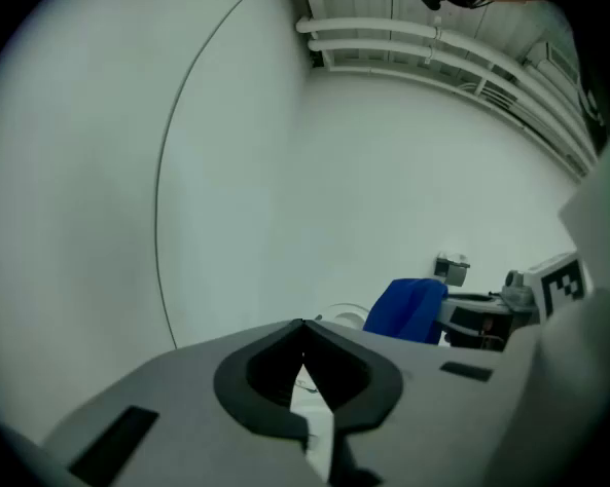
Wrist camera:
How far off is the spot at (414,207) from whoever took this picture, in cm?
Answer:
77.1 centimeters.
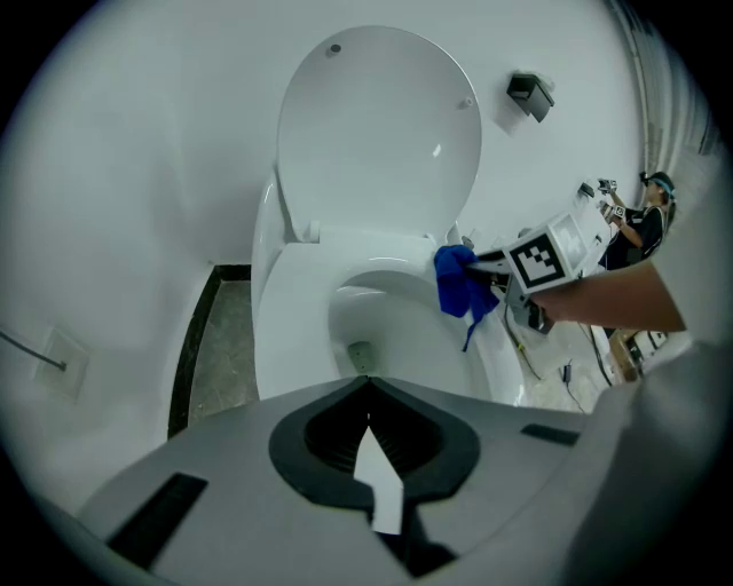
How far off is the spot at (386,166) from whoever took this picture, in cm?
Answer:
25.7 centimeters.
